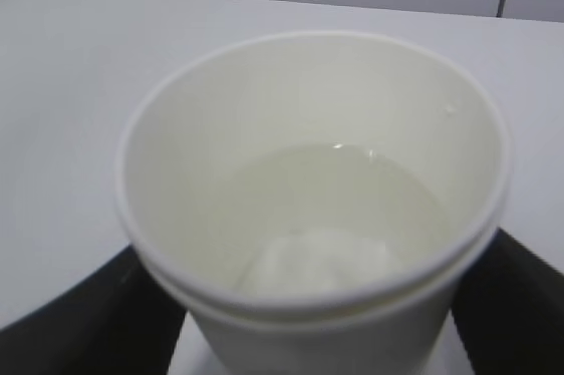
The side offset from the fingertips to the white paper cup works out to 0.5 inches to the left.
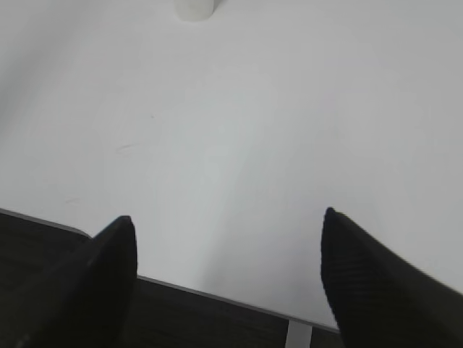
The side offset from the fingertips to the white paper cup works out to 1.0 inches to the left.
